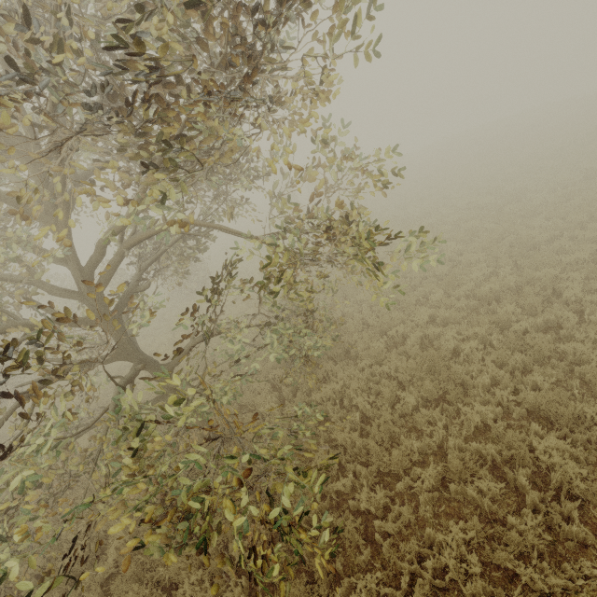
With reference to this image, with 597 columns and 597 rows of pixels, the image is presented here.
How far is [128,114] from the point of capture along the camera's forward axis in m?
2.50

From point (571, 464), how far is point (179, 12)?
793 cm

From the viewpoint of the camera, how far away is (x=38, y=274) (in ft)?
16.8

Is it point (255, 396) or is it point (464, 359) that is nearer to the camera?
point (464, 359)

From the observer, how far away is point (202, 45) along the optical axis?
2967 millimetres

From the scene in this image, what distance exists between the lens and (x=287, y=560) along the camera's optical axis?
3334mm

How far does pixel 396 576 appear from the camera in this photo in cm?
472

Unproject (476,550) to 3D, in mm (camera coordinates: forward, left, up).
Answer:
(4652, -2770, -3933)

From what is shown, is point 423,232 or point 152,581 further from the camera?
point 152,581

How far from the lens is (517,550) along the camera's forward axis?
4273 mm

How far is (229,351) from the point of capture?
1208 centimetres

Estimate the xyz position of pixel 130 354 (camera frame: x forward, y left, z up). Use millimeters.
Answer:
(6473, 3651, -1224)

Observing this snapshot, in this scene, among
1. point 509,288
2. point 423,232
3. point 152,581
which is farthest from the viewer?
point 509,288

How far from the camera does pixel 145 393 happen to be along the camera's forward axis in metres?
11.0

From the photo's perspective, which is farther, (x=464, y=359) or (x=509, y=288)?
(x=509, y=288)

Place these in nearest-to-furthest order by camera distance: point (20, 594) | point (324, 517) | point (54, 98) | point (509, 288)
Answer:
point (54, 98), point (324, 517), point (20, 594), point (509, 288)

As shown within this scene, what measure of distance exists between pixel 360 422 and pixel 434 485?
2138 millimetres

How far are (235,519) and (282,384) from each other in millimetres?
5678

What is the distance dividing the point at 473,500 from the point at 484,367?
121 inches

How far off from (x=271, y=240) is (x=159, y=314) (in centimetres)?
1676

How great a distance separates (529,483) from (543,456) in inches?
20.7

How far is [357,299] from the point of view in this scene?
11672mm
